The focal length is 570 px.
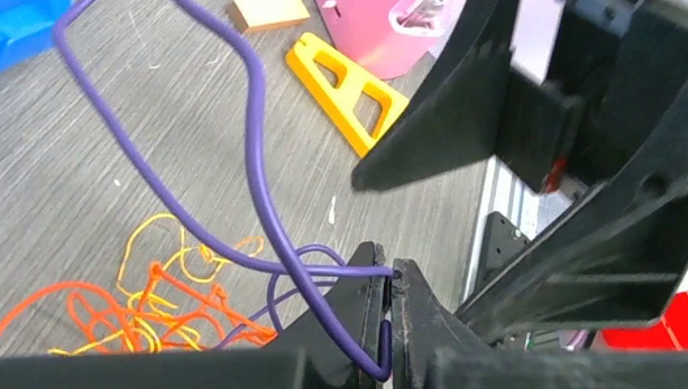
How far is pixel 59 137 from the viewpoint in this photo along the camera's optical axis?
0.347 m

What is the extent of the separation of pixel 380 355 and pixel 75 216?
0.294 meters

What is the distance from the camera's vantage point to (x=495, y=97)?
25.8cm

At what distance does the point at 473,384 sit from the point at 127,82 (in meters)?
0.395

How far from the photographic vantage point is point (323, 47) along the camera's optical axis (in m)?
0.507

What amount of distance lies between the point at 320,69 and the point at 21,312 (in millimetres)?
312

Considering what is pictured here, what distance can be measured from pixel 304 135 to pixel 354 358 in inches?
15.89

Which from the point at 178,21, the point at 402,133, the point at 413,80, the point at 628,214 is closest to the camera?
the point at 628,214

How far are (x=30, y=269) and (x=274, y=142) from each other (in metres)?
0.194

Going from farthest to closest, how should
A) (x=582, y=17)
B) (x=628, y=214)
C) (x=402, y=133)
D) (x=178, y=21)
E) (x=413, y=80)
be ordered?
1. (x=413, y=80)
2. (x=178, y=21)
3. (x=402, y=133)
4. (x=582, y=17)
5. (x=628, y=214)

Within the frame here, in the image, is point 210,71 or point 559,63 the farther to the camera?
point 210,71

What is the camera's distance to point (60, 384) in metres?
0.035

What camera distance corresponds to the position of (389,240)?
0.489m

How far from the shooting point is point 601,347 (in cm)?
62.4

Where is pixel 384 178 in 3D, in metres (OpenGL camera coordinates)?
(0.019, 0.007, -0.259)

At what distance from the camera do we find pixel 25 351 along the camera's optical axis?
11.56 inches

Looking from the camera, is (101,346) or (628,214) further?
(101,346)

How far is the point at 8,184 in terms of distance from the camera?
0.320 m

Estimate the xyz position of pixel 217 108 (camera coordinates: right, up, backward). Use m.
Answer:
(-0.092, 0.063, -0.427)

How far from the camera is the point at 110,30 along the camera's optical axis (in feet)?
1.304

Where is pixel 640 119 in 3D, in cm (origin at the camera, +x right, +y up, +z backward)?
(10.7, 2.7, -19.4)

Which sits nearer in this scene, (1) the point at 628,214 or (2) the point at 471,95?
(1) the point at 628,214
